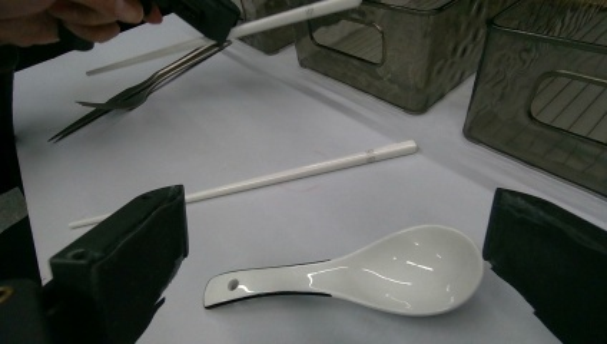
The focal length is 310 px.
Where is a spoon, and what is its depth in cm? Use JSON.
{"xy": [372, 275], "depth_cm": 15.1}
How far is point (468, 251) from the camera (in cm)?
13.4
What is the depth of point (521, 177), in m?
0.177
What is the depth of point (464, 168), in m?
0.190
